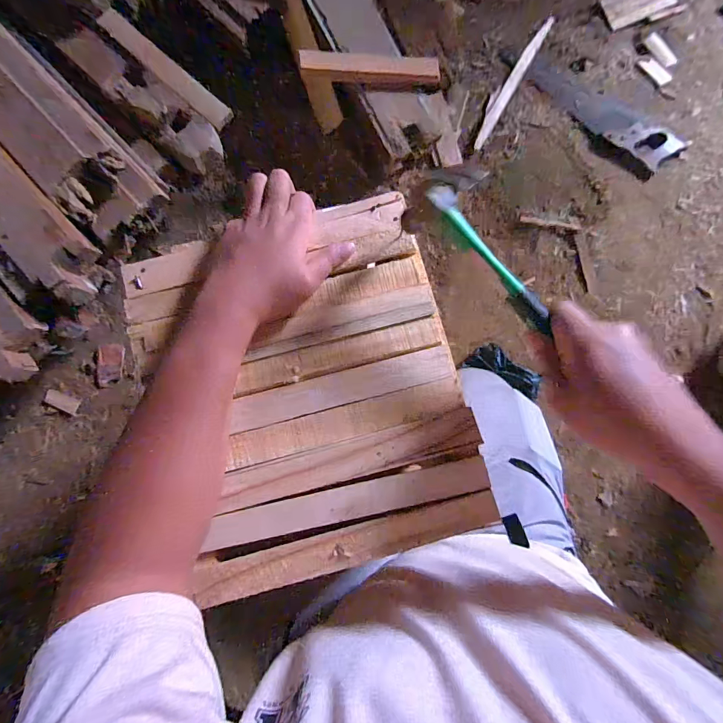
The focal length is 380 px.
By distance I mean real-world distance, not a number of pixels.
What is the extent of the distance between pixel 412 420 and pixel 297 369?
12.3 centimetres

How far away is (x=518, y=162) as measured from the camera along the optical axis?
930mm

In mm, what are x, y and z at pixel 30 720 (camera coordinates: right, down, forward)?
(-192, 208, 218)

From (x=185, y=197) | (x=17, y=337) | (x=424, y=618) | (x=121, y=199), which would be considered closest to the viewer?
(x=424, y=618)

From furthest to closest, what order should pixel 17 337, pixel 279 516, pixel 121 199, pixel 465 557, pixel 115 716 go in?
pixel 121 199, pixel 17 337, pixel 465 557, pixel 279 516, pixel 115 716

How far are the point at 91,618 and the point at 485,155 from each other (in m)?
1.08

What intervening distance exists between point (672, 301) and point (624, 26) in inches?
27.42

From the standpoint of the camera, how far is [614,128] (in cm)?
91.2

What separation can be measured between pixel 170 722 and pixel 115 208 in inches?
26.82

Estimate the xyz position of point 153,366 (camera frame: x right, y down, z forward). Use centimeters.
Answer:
(-20.8, 0.5, 37.6)

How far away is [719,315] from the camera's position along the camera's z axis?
852mm

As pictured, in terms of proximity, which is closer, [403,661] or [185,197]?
[403,661]

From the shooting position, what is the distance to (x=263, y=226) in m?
0.36

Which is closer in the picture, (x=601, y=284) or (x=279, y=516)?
(x=279, y=516)

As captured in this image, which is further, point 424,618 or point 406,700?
point 424,618

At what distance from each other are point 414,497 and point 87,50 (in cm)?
94.3

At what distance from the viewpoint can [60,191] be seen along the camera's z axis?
58.3cm

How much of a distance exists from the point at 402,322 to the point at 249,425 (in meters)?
0.18

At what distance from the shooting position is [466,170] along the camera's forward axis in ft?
3.04

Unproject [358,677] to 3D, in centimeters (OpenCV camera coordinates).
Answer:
(-0.2, 21.4, 25.6)

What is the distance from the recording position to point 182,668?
25.2cm

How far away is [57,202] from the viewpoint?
1.911ft

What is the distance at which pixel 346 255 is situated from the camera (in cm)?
37.8
